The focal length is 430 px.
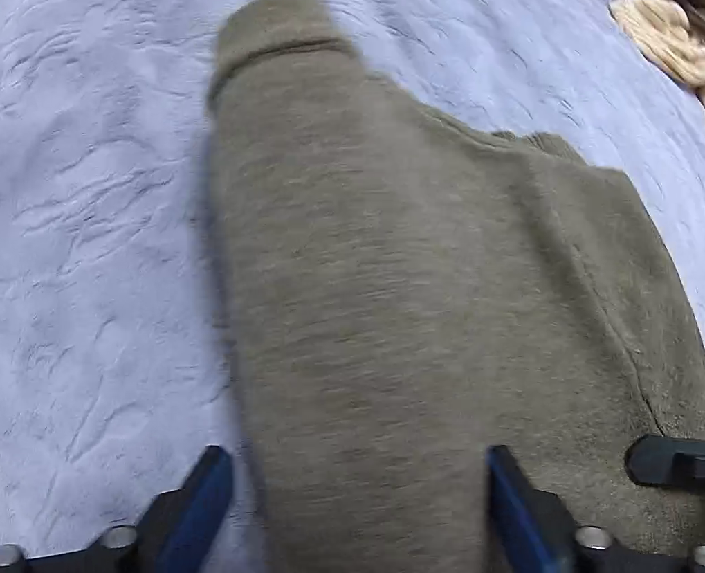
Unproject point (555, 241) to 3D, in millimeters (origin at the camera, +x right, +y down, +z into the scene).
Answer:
(80, -20, 153)

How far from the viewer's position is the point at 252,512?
11.4cm

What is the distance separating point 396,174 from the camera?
0.11 meters

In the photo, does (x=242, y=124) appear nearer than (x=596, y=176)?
Yes

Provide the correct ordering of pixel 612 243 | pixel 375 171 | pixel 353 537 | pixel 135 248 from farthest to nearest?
pixel 612 243 → pixel 135 248 → pixel 375 171 → pixel 353 537

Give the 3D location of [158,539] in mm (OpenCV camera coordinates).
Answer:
(-38, 47, 64)

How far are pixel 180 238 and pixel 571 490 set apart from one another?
157mm

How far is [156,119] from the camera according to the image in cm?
14.3

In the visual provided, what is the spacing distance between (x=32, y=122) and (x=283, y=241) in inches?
5.06

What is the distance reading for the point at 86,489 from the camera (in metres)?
0.10

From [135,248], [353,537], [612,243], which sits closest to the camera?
[353,537]

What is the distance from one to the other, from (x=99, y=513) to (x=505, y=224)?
177mm

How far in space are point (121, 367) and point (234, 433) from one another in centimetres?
4.2

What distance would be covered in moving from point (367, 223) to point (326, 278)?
1.6 centimetres

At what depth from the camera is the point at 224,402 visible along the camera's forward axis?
123 millimetres

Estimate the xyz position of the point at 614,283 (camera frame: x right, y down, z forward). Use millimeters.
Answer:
(107, -4, 150)

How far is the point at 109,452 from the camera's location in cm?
10.7

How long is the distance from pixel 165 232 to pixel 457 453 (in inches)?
4.45

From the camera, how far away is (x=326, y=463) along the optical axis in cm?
8.6

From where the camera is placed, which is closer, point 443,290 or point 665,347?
point 443,290

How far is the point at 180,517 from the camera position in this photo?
0.07m

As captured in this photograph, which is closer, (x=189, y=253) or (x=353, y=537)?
(x=353, y=537)

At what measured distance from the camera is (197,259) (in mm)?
134
